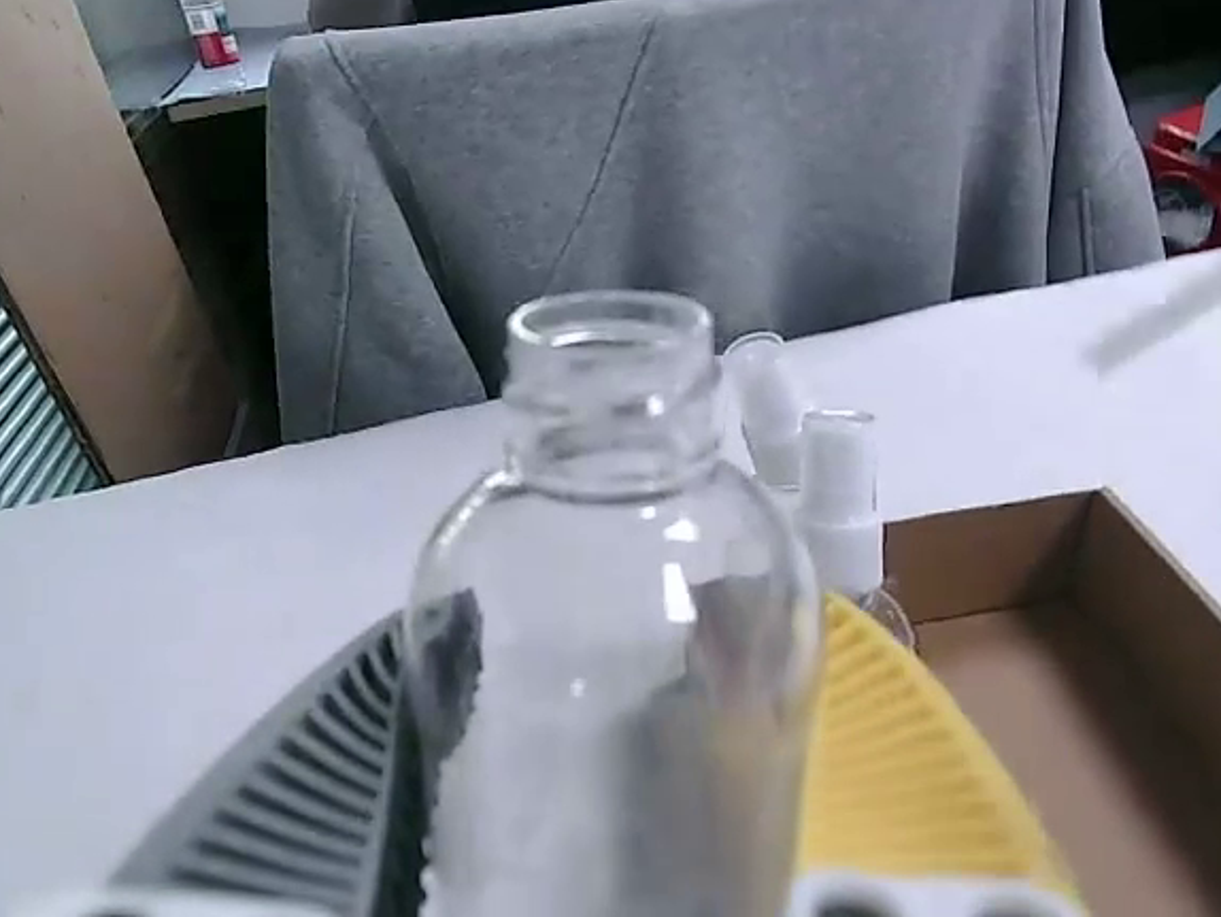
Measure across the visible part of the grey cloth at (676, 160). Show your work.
True size ≈ 49.1 cm
Edges: (271, 245), (1110, 70)
Size in pixels = √((1110 − 271)² + (245 − 70)²) = 857 px
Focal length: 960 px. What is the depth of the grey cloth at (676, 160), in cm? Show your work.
Distance from the camera = focal length × true size / size in pixels = 960 × 49.1 / 857 = 55.0 cm
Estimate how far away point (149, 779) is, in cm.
36.3
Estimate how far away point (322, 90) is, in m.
0.506
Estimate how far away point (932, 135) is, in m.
0.545
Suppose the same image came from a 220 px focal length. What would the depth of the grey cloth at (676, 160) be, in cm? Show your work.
Distance from the camera = focal length × true size / size in pixels = 220 × 49.1 / 857 = 12.6 cm
